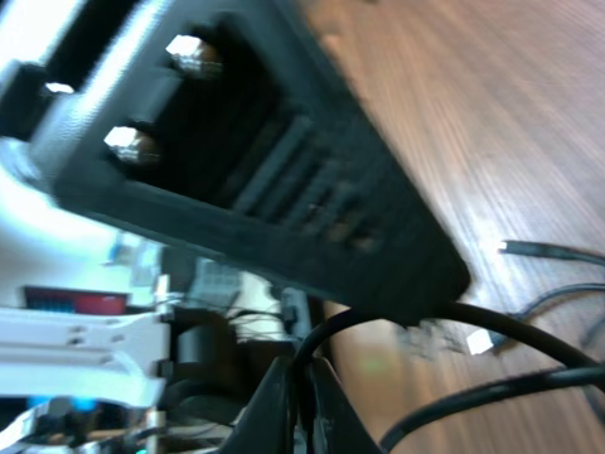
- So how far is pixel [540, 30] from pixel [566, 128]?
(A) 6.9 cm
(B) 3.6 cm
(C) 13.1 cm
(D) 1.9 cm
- (A) 6.9 cm
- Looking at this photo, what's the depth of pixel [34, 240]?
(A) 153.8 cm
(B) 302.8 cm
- (B) 302.8 cm
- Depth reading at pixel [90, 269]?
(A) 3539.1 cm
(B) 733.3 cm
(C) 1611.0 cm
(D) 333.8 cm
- (D) 333.8 cm
